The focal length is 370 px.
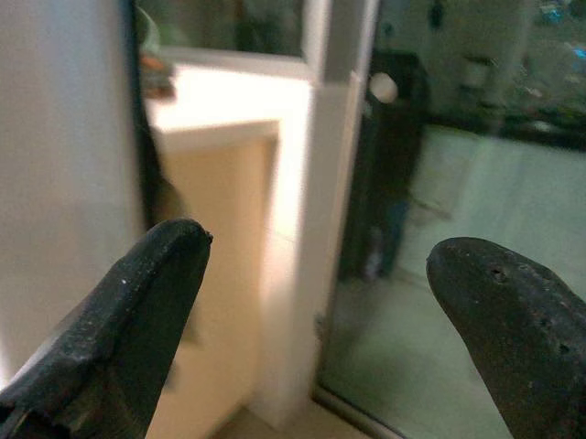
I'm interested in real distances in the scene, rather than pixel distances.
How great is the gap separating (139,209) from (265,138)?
1.517 feet

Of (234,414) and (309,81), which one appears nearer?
(309,81)

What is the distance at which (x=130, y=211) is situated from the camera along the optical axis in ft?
0.741

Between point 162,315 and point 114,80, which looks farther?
point 114,80

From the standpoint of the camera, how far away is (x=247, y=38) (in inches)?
30.30

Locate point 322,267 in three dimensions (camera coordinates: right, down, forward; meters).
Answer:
(0.068, 0.119, 0.851)

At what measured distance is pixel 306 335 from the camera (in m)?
0.876

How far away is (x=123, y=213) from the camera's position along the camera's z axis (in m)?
0.224

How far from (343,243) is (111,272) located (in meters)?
0.844

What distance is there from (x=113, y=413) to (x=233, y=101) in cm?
69.9

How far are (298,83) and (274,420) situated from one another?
0.777m

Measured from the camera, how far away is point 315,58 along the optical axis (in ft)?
2.077

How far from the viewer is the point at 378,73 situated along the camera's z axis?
0.729 metres

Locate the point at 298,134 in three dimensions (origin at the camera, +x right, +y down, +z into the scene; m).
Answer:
(0.010, -0.144, 0.660)

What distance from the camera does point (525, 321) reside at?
0.221 ft

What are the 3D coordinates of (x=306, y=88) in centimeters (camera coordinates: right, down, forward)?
(2.2, -21.9, 63.5)

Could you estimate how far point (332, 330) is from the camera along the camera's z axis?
0.991m

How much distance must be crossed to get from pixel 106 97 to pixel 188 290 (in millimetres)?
154

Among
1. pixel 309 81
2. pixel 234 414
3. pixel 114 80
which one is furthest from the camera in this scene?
pixel 234 414

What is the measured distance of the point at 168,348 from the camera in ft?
0.255

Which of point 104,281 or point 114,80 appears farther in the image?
point 114,80

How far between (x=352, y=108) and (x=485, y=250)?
0.699 m

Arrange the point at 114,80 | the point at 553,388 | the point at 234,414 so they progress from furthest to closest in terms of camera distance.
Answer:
the point at 234,414 > the point at 114,80 > the point at 553,388
